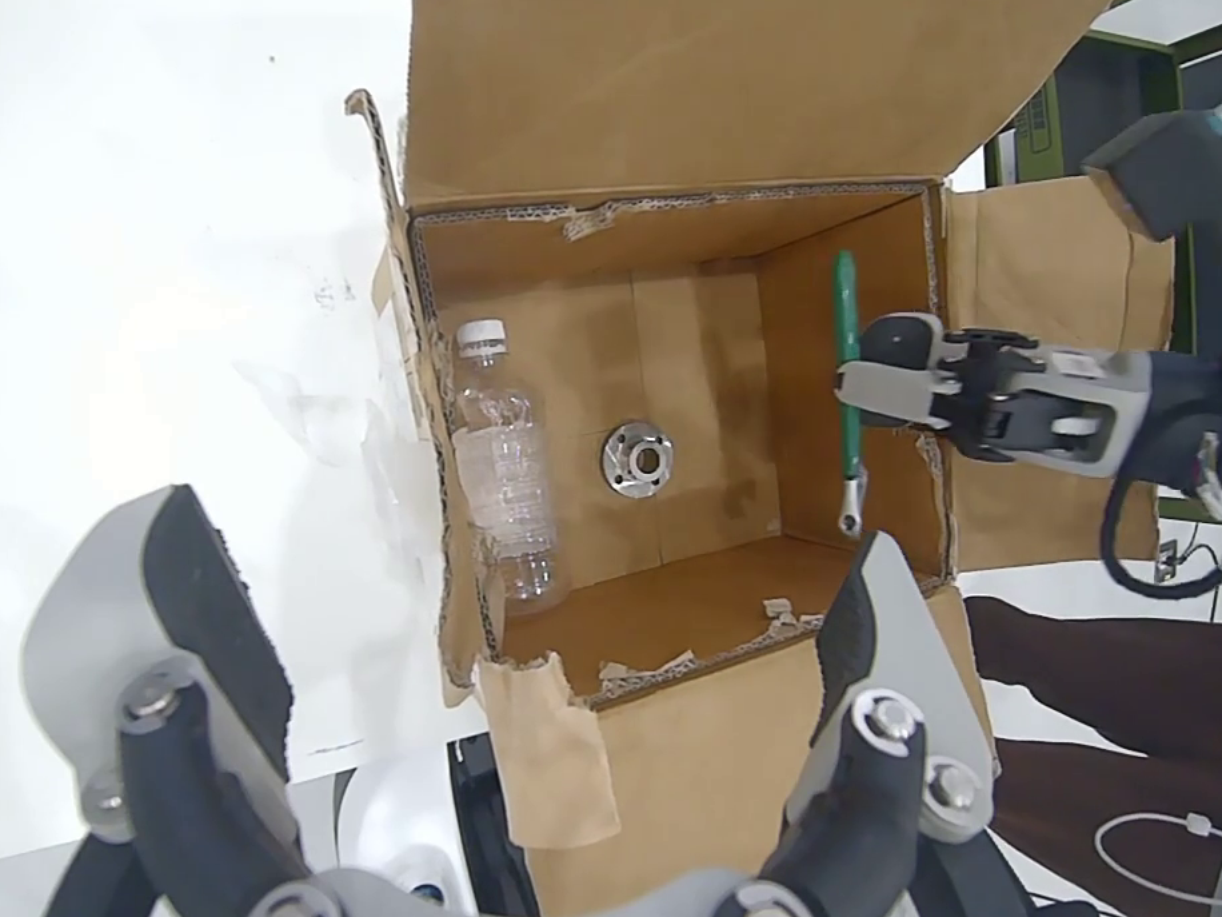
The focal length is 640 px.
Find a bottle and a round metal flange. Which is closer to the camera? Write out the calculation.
Bottle: pixel (499, 439), depth ≈ 39.7 cm
Round metal flange: pixel (635, 454), depth ≈ 46.8 cm
Depths: 39.7 < 46.8
Closer to the camera: bottle
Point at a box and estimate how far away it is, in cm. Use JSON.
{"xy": [671, 96], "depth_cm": 23.5}
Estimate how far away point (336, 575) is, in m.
0.422
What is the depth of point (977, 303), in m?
0.364
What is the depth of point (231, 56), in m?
0.363
